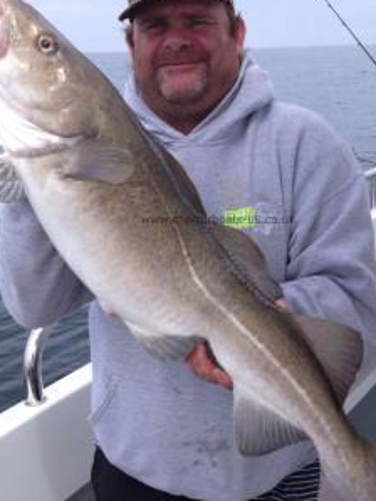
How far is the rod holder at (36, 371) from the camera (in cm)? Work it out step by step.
Edges: (38, 328), (31, 406)
Physical size ≈ 28.5 cm
Apparent size = √((38 − 31)² + (406 − 328)²) = 78 px
Focal length ≈ 690 px
Distance = focal length × physical size ÷ apparent size = 690 × 28.5 ÷ 78 = 252.1 cm
